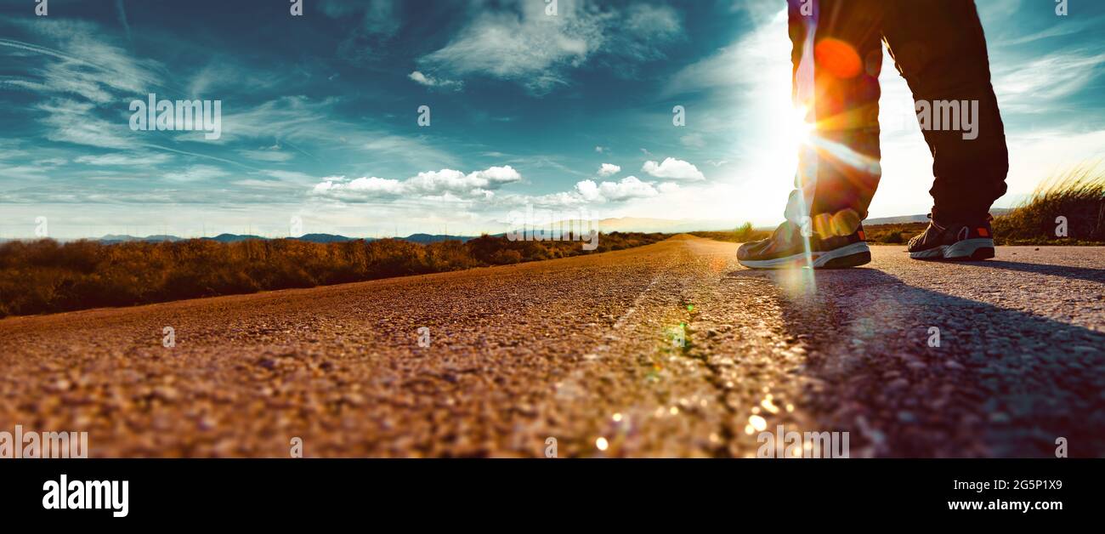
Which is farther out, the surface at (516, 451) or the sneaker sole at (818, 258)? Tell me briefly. The sneaker sole at (818, 258) is further away.
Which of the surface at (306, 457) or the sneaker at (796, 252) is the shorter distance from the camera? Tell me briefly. The surface at (306, 457), by the look of it.
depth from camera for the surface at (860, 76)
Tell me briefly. Close to 1.09 metres.
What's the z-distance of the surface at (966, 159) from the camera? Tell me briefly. 1.11 metres from the camera.
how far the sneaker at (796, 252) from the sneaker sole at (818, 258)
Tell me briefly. Just about 0.04 metres.
